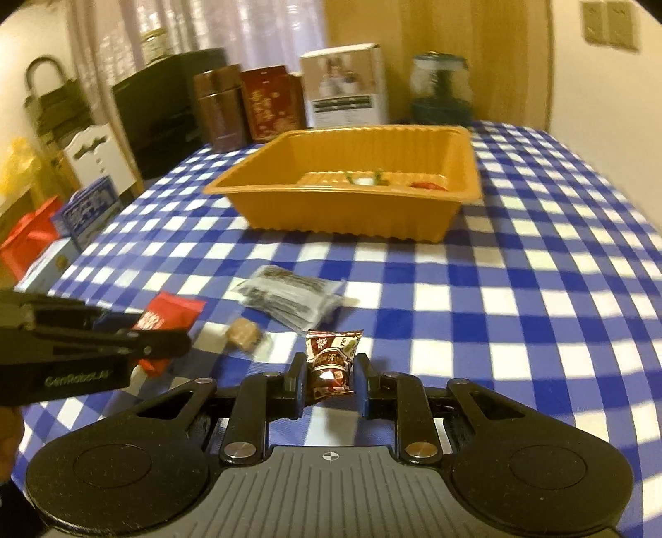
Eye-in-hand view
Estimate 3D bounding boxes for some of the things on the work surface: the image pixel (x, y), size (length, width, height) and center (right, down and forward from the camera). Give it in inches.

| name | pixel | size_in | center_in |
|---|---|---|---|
| clear plastic packet | [301, 296] | [3.1, 1.4, 0.9] | [-1.3, 0.7, 9.3] |
| clear plastic packet | [290, 319] | [3.2, 1.2, 0.7] | [-1.4, 1.2, 9.0] |
| clear plastic packet | [257, 299] | [3.0, 0.5, 0.7] | [-1.6, 1.1, 9.1] |

